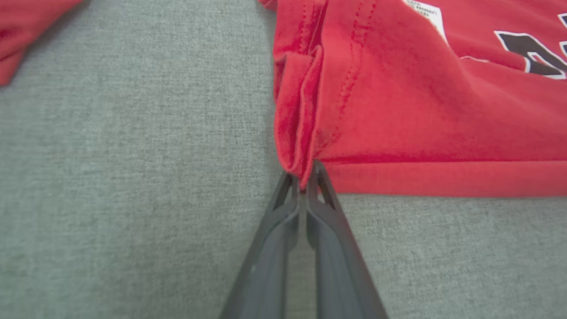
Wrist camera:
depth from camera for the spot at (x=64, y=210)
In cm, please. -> ~9.1 cm
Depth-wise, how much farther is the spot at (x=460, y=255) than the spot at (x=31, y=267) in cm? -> ~2.0 cm
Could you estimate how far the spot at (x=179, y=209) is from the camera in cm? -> ~9.6 cm
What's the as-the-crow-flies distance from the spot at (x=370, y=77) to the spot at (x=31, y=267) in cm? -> ~13.4 cm
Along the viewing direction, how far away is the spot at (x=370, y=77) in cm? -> ~11.1 cm
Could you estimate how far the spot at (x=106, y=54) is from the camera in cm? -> ~11.1 cm
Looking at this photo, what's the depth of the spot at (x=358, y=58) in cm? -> ~11.0 cm
